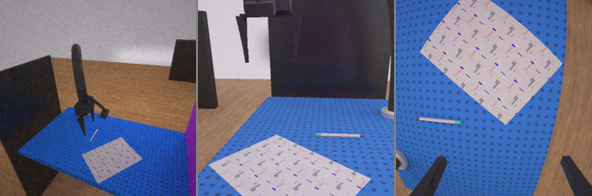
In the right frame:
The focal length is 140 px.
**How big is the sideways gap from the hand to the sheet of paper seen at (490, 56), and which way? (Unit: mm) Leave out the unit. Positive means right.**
-29

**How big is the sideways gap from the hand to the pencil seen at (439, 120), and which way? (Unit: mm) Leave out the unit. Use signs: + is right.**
-171

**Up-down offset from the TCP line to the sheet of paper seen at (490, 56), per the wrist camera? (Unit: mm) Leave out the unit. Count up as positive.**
77

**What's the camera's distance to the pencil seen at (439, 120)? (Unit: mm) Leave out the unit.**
341

